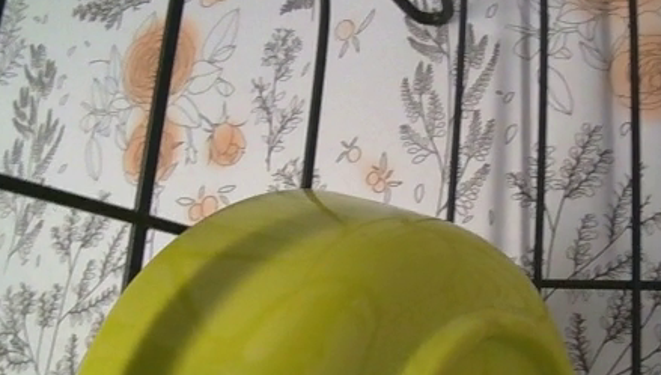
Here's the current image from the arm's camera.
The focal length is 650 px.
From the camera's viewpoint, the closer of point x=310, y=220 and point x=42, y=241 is point x=310, y=220.
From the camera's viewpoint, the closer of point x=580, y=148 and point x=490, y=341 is point x=490, y=341.
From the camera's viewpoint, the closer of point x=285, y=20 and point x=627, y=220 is point x=627, y=220.
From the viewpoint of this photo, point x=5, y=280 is 30.8 cm away.
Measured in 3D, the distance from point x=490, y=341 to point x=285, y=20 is 19.6 cm.
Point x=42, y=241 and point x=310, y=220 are 22.8 cm apart.
